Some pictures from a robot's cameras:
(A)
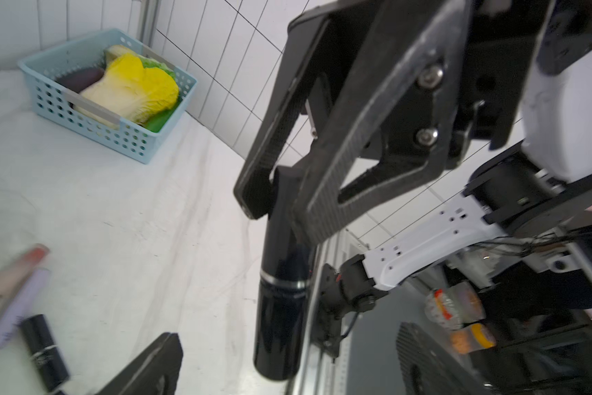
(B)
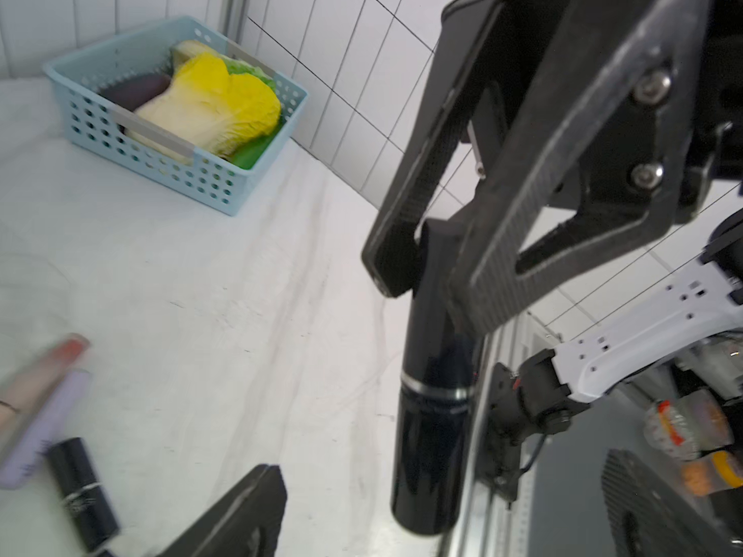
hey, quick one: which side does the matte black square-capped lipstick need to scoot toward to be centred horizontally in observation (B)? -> Right.
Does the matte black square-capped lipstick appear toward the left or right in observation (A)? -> Left.
